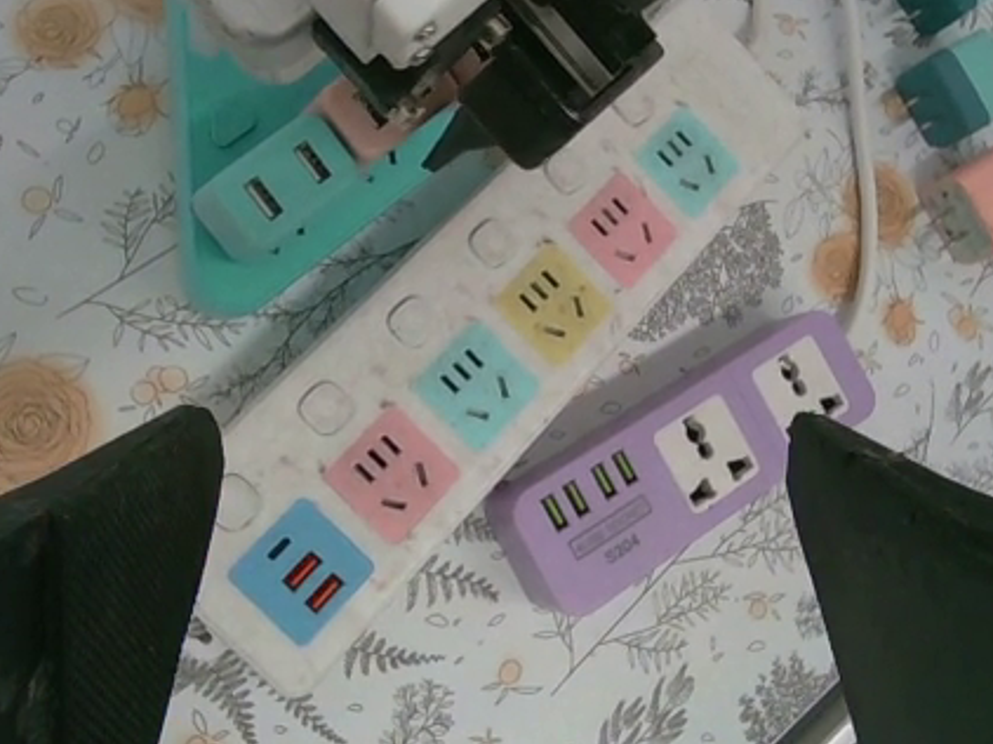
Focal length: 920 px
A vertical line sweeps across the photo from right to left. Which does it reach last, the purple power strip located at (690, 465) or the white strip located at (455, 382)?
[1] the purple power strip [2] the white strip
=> 2
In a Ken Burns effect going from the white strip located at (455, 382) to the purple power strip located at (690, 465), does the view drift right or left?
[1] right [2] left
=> 1
